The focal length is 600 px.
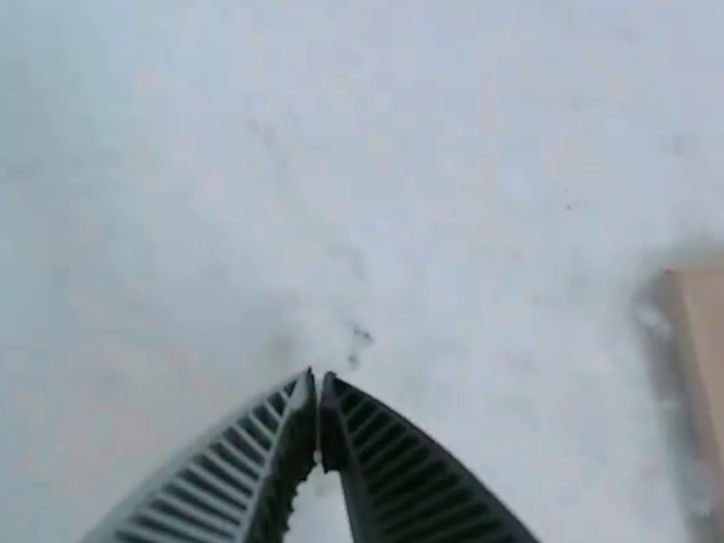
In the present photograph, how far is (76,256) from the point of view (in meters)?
0.152

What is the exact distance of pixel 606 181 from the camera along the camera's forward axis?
13.6 centimetres

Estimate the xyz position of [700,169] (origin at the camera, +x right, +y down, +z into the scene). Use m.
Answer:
(0.073, -0.022, 0.134)

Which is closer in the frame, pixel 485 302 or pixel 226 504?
pixel 226 504

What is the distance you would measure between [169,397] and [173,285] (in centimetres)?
2.8

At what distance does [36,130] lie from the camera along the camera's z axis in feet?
0.509

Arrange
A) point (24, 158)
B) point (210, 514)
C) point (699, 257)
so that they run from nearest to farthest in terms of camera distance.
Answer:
point (210, 514) → point (699, 257) → point (24, 158)

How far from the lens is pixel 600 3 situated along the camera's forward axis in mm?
139

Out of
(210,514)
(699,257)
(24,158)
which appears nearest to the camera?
(210,514)

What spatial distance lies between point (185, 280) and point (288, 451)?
60 mm

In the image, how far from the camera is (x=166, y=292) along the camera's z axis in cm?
14.9

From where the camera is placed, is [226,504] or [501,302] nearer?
[226,504]

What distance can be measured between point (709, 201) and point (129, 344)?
138 mm

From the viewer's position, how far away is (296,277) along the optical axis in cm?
14.5

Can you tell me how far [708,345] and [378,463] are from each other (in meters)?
0.079

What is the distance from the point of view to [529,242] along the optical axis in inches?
5.43

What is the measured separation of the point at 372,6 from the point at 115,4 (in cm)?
6.6

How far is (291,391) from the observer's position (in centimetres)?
12.1

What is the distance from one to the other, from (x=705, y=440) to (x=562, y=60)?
0.291 feet

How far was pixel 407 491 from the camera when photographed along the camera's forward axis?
0.309 feet

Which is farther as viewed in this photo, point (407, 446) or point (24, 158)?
point (24, 158)

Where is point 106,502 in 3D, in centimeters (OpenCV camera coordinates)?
(-6.4, 5.8, 14.9)

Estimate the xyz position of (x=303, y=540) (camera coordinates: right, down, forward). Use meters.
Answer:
(-0.014, 0.064, 0.142)
